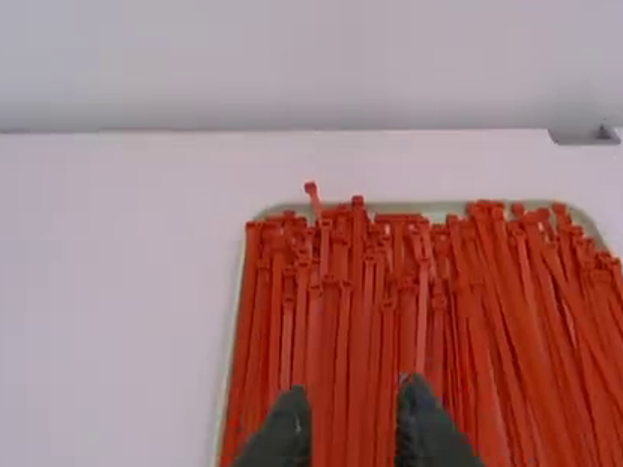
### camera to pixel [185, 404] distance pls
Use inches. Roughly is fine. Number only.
13

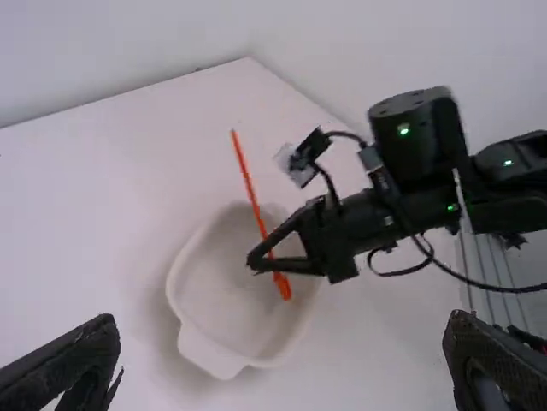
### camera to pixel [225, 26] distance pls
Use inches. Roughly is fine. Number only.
28

